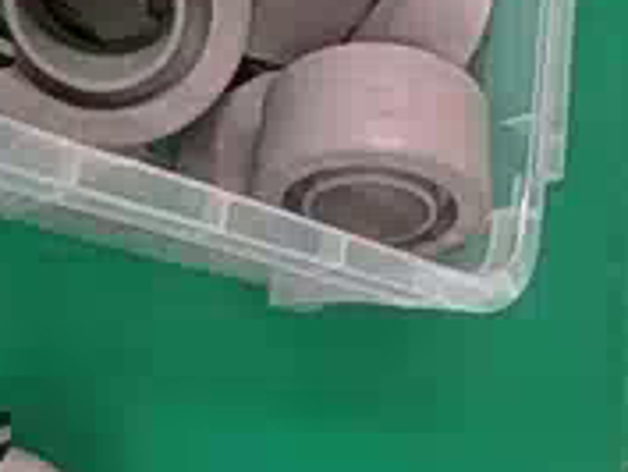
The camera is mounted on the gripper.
what depth is the surface at (143, 466) at
[centimeters] Tell me briefly.

Approximately 36.3 centimeters.

How far apart are the surface at (143, 381) and the surface at (324, 179) in real space, point to point (centimeters)? Tell me briefly.

Looks like 14.2 centimeters.

Distance of the surface at (324, 179) from the lens (centimeters)? Tell me briefly.

I'd estimate 30.2 centimeters.

Give me the depth of the surface at (143, 381). [centimeters] Tell me briefly.

Close to 36.9 centimeters.

distance camera the surface at (228, 267)
[centimeters] Tell me briefly.

Looks like 38.0 centimeters.

Find the depth of the surface at (409, 12). [centimeters] Tell me briefly.

It's about 35.2 centimeters away.

